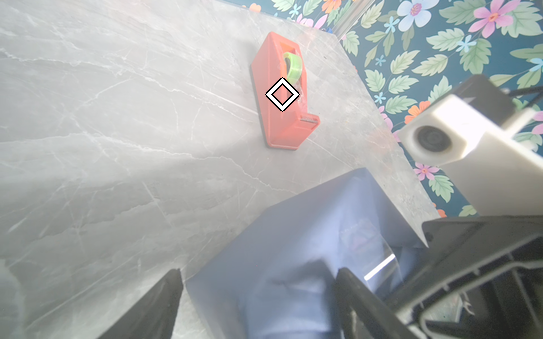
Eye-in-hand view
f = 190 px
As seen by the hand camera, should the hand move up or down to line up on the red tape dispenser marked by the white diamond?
Up.
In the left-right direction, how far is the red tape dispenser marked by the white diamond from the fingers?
Right by 0.034 metres.
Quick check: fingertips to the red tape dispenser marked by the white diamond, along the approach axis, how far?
0.218 metres.
